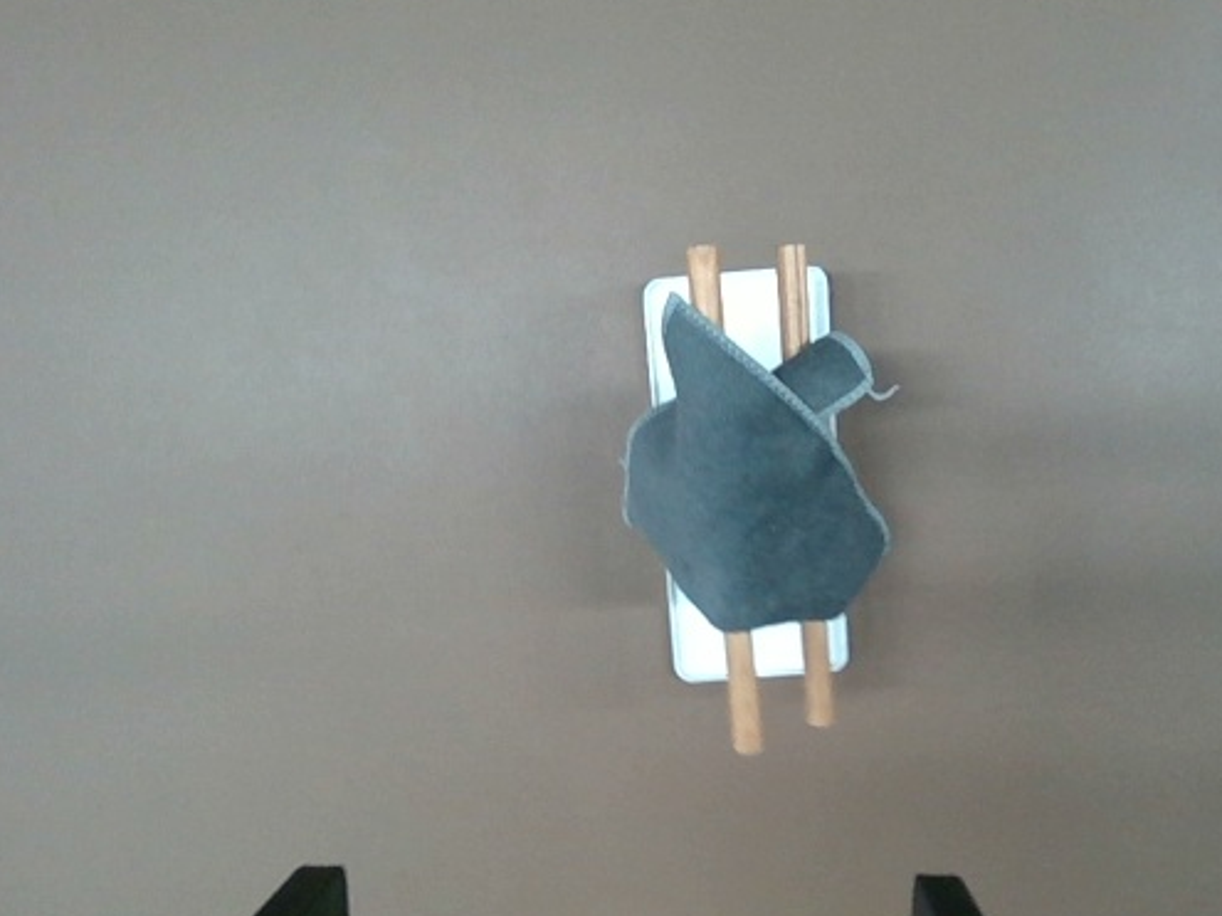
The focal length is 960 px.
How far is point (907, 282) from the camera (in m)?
0.554
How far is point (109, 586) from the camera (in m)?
0.598
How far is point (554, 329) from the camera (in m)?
0.565
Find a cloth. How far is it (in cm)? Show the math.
Position in the image: (744, 492)
Edge pixels: (727, 630), (788, 361)
Apparent size = sqrt((788 - 727)^2 + (630 - 361)^2) = 276 px
True size ≈ 13.0 cm
Distance = focal length * true size / apparent size = 960 * 13.0 / 276 = 45.2 cm
